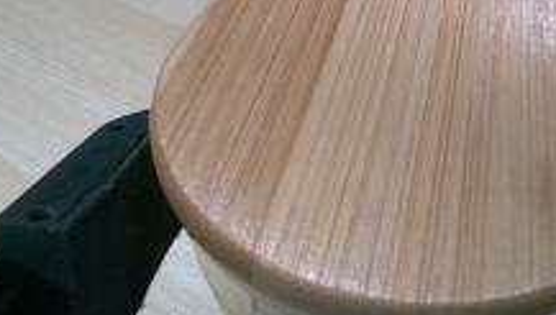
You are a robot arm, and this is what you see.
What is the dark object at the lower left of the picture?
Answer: It is a black gripper finger.
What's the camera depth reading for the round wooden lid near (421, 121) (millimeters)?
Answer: The round wooden lid near (421, 121) appears at a camera distance of 72 mm.
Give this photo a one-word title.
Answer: Lid
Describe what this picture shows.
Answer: A close view of a round, striped wooden lid on top of a pale container, with a black gripper part beside it and a light wood-grain surface below.
